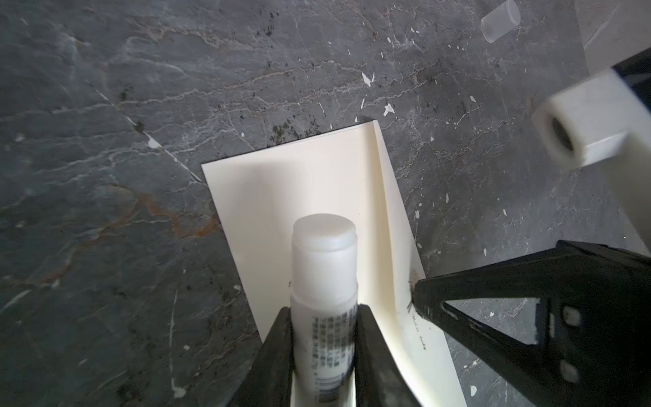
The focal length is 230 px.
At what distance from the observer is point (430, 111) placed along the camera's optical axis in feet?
0.598

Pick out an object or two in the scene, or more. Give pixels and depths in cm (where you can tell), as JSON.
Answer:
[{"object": "cream-white envelope", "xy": [317, 183], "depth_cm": 12.8}, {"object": "white glue stick", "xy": [324, 253], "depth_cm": 7.1}, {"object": "clear cap", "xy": [500, 19]}]

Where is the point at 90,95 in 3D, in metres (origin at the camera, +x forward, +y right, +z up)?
(0.088, -0.091, 0.035)

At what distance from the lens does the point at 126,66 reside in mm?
94

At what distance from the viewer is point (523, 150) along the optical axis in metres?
0.249

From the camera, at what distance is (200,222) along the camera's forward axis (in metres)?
0.100

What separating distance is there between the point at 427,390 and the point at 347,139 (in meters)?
0.159

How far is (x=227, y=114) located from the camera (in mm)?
110

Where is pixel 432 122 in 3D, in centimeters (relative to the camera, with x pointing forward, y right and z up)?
(18.1, 8.6, 5.2)

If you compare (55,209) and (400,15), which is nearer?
(55,209)

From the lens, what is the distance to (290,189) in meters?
0.120

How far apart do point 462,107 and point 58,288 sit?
0.885 ft

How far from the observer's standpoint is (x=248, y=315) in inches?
4.11

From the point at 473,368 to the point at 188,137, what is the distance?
9.34 inches

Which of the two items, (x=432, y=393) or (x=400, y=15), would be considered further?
(x=400, y=15)

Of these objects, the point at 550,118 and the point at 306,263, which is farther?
the point at 550,118

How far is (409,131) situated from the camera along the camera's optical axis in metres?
0.168

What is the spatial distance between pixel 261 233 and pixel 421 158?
12.7 centimetres
